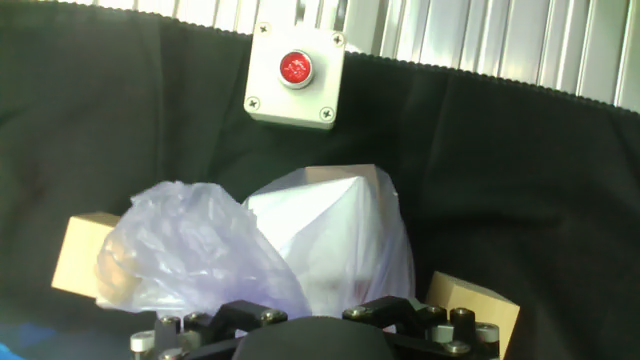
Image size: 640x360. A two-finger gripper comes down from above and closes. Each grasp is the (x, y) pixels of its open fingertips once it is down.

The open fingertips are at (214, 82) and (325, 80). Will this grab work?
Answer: No

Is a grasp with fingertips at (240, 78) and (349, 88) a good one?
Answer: Yes

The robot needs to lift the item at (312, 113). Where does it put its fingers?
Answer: [[239, 71], [353, 87]]

